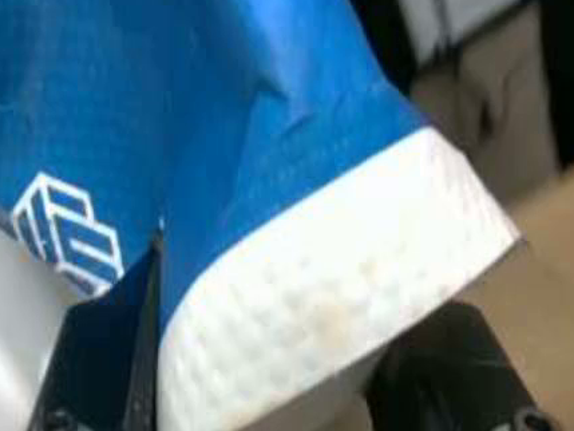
<question>how far away is point (566, 317) from the camera in this shot
Measure in centimetres.</question>
<answer>roughly 53.4 cm</answer>
<question>Need to know if point (12, 367) is further from the camera than point (534, 267). Reply YES or NO.</question>
<answer>YES</answer>
<question>Estimate depth: point (514, 307). Measure in centimetres.</question>
<answer>roughly 56.6 cm</answer>
<question>If you stretched a string from point (534, 267) straight to point (514, 307), how long would it be (centimetres)?</question>
<answer>roughly 4.0 cm</answer>
<question>Say how far point (12, 367) is from point (566, 317). Measure in centimetres.</question>
<answer>roughly 55.7 cm</answer>
